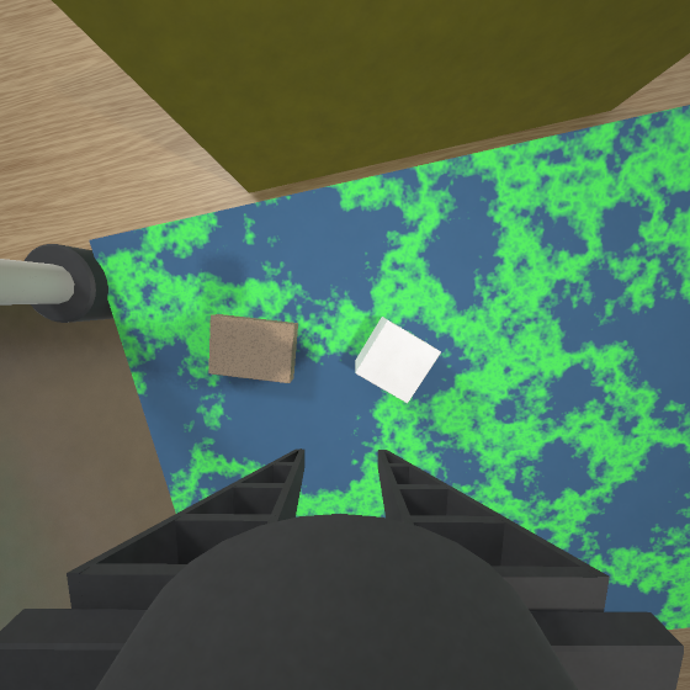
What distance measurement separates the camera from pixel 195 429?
373 millimetres

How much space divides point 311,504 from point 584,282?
1.415 ft

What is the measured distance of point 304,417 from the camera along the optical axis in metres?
0.364

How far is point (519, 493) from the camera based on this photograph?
1.212 ft

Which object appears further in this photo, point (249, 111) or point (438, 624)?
point (249, 111)

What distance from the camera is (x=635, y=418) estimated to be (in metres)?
0.347

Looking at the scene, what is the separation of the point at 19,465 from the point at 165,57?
65.0 centimetres

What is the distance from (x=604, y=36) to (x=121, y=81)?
4.592ft

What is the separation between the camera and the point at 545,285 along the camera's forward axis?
0.326 meters

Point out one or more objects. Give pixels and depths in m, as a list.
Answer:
- cube (396,360): 0.284 m
- box (253,348): 0.328 m

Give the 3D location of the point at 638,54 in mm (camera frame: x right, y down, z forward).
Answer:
(709, -700, 688)

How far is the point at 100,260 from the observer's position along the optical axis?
0.342 meters

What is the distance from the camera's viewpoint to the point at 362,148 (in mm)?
872

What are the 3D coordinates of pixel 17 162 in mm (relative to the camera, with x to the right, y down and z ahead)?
(-1195, -668, 1042)

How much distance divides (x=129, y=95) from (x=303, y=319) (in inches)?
49.87

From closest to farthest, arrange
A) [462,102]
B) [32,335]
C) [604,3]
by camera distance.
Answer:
[32,335]
[604,3]
[462,102]

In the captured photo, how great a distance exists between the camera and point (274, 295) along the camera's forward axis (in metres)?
0.341

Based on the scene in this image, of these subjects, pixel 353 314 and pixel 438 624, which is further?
pixel 353 314
